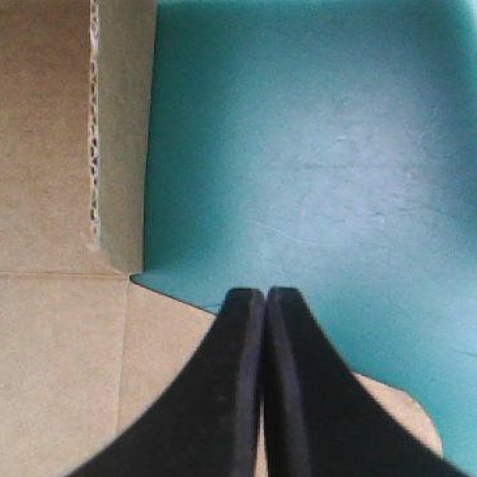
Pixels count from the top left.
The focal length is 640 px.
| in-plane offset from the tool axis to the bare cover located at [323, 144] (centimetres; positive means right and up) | [+2.0, +0.5] |
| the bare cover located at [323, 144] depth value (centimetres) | 20.9 |
